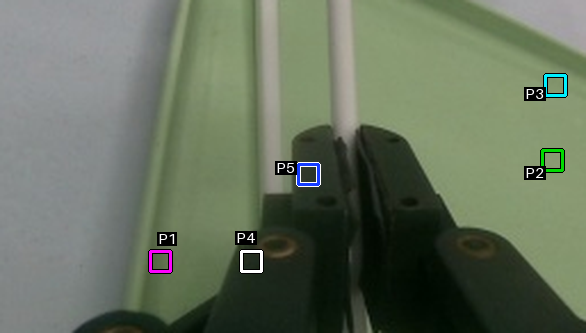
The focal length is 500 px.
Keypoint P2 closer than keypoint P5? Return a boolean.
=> False
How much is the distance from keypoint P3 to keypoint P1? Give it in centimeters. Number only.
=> 22.0
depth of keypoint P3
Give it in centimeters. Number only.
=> 25.0
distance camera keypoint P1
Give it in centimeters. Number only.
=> 12.4
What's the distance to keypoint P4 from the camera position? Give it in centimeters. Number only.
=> 6.8
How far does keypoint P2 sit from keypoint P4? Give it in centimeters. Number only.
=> 19.9
